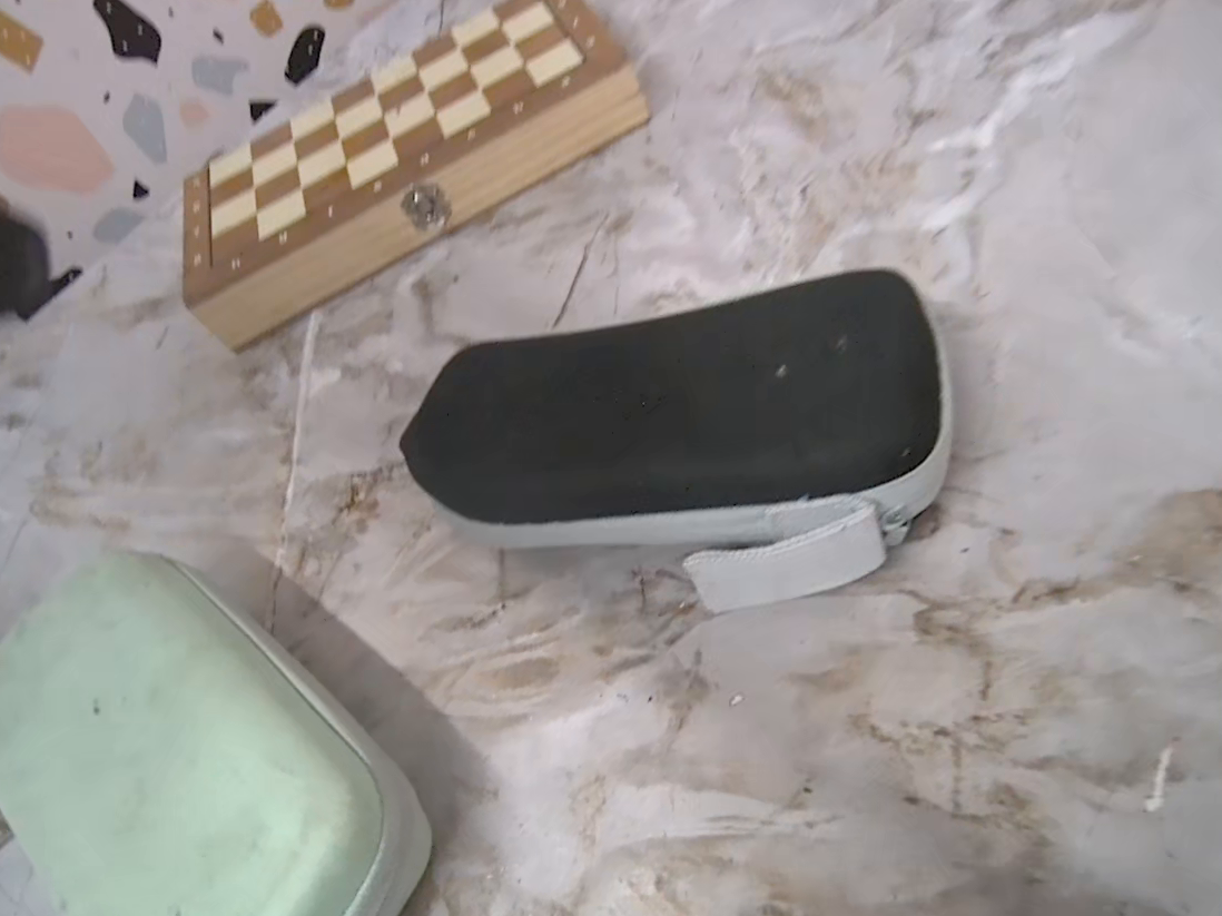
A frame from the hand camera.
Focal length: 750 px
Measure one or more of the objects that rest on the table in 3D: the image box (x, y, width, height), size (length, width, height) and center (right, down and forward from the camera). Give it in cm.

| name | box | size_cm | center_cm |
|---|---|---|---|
| black and gray case | [402, 270, 550, 340] | [16.4, 8.6, 4.6] | [2.2, 0.5, 24.3] |

